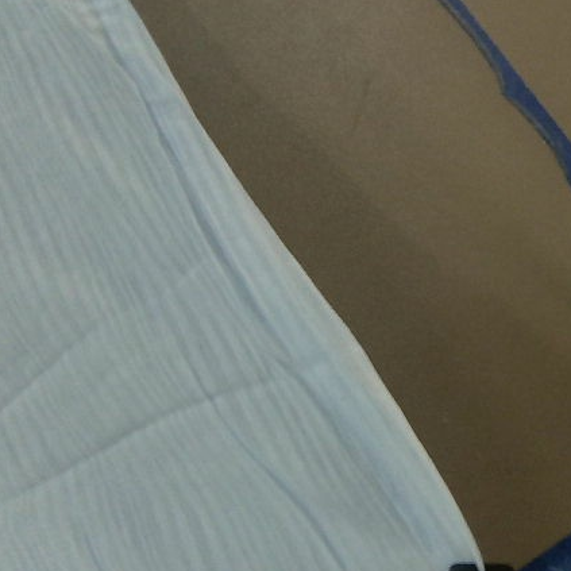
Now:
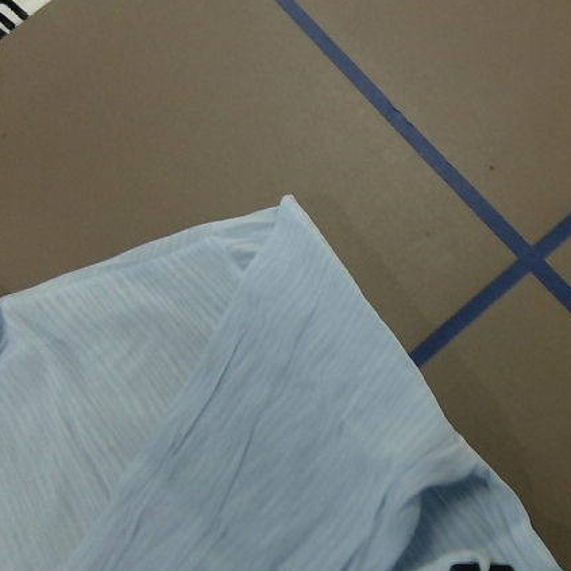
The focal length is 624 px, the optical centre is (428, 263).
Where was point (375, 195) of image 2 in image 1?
out of view
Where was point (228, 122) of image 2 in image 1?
out of view
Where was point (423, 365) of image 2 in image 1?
out of view
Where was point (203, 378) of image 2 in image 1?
out of view
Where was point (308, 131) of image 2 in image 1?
out of view
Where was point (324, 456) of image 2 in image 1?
out of view
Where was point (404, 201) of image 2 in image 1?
out of view
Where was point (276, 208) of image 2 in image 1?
out of view
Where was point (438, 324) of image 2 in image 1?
out of view
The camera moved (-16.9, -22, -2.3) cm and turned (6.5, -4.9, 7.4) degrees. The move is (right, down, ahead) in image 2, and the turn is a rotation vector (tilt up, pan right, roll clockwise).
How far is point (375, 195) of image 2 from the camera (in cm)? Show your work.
In image 1: out of view, so can't triangulate
Estimated depth ≈ 38.1 cm
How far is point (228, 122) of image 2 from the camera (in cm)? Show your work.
In image 1: out of view, so can't triangulate
Estimated depth ≈ 41.7 cm
